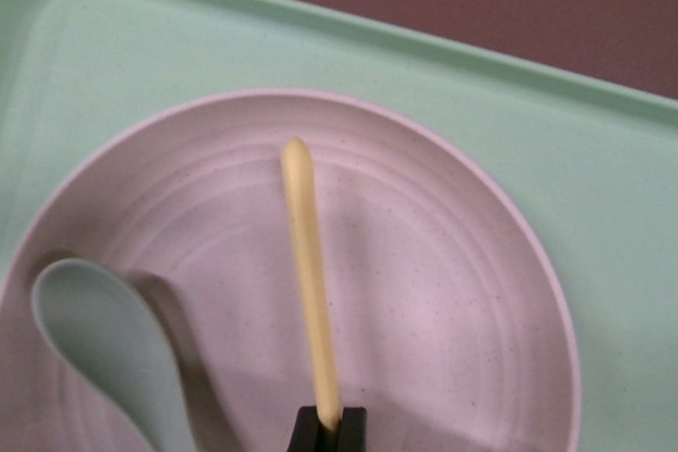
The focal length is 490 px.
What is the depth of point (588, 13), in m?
0.18
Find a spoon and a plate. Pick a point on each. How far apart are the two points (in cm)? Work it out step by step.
Spoon: at (92, 317), depth ≈ 16.9 cm
Plate: at (455, 345), depth ≈ 17.7 cm
Difference across the image ≈ 12.9 cm
Depth difference = 17.7 - 16.9 = 0.8 cm
Total distance = √(difference across the image² + depth difference²) = √(12.9² + 0.8²) = 12.9 cm
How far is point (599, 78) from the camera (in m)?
0.18
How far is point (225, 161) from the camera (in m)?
0.18
